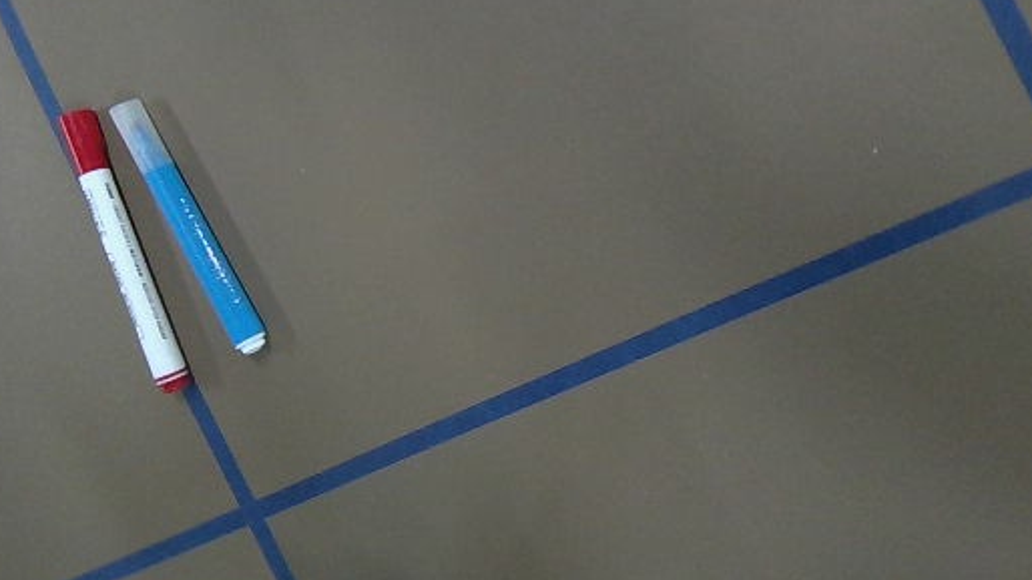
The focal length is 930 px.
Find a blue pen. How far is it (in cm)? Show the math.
Position in the image: (165, 181)
Endpoints: (122, 102), (256, 349)
Size in the image = √((256 - 122)² + (349 - 102)²) = 281 px
True size ≈ 13.0 cm
Depth = focal length × true size / size in the image = 930 × 13.0 / 281 = 43.0 cm
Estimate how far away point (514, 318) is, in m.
0.39
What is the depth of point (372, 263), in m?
0.41
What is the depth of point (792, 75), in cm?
34.6
